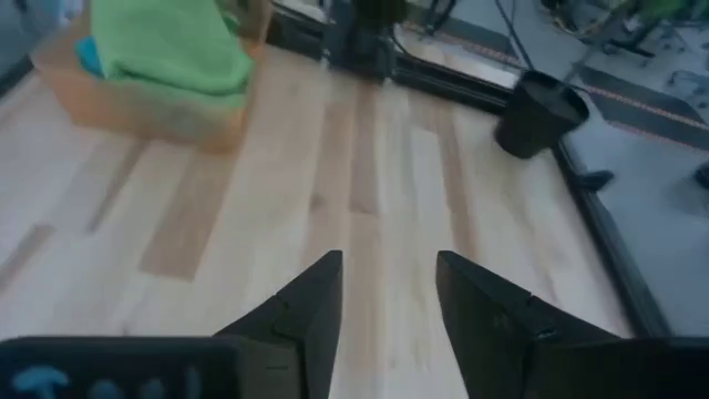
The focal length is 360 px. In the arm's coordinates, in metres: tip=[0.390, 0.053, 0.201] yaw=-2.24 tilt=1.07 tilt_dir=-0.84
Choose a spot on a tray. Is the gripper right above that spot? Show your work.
Tray: at (144, 111)
Where the gripper would land: below the picture
Gap right in the picture ≈ -0.174 m
Gap up in the picture ≈ 0.237 m
Picture right, in the arm's axes = (cos(yaw), sin(yaw)) = (cos(-2.24), sin(-2.24)) = (-0.620, -0.784)
Picture up, in the arm's axes = (-sin(yaw), cos(yaw)) = (0.784, -0.620)
Move = gap right × picture right + gap up × picture up = -0.174 × (-0.620, -0.784) + 0.237 × (0.784, -0.620) = (0.294, -0.011) m
Goal = tip + move = (0.390, 0.053) + (0.294, -0.011) = (0.684, 0.042) m
Distance to move = √(0.294² + (-0.011)²) = 0.294 m
Lined up (within 0.02 m)? 0.294 ≥ 0.02, so no
